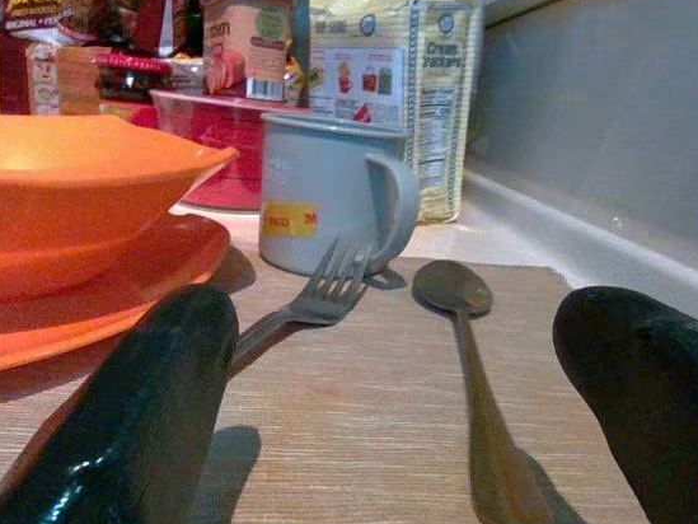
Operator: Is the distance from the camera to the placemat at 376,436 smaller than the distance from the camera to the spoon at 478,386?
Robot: yes
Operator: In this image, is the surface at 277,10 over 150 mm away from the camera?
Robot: yes
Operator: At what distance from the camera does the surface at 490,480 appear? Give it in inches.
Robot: About 5.2 in.
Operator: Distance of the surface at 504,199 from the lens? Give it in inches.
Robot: The depth is 18.3 in.
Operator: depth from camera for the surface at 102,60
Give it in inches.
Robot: I'd say 16.8 in.
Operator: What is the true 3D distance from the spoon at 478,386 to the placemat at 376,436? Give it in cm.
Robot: Around 4.9 cm, point to point.
